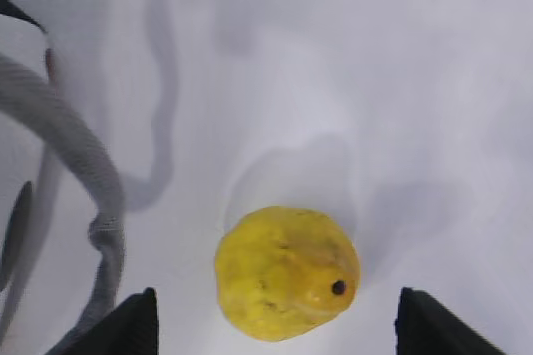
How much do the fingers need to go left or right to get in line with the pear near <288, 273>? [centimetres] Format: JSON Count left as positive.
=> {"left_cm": -0.7}
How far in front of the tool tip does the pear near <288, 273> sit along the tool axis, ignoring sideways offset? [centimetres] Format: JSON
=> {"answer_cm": 9.8}
